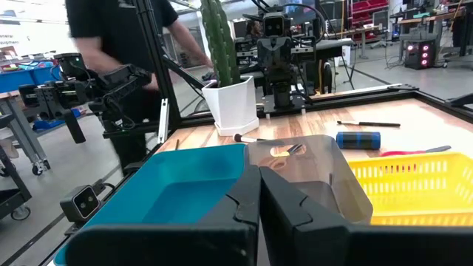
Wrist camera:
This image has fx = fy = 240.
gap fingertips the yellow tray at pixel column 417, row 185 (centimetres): 32.8
